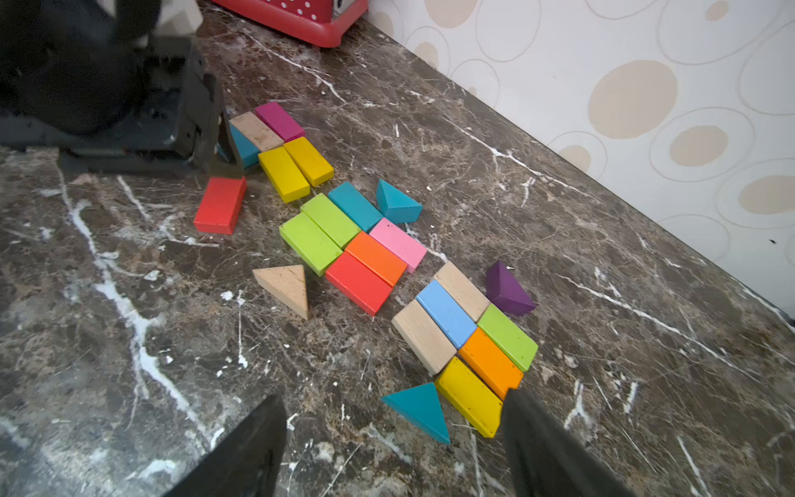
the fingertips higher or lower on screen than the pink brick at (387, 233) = lower
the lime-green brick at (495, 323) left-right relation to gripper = right
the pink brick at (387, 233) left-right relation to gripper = left
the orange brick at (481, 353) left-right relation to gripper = right
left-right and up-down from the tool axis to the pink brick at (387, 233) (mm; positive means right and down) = [-11, 34]
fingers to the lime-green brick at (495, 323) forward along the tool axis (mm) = 156
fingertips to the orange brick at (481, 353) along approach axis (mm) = 130
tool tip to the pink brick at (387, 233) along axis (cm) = 21.0
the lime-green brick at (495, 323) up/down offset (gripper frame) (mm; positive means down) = 101
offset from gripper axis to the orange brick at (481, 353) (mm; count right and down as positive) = [78, 112]
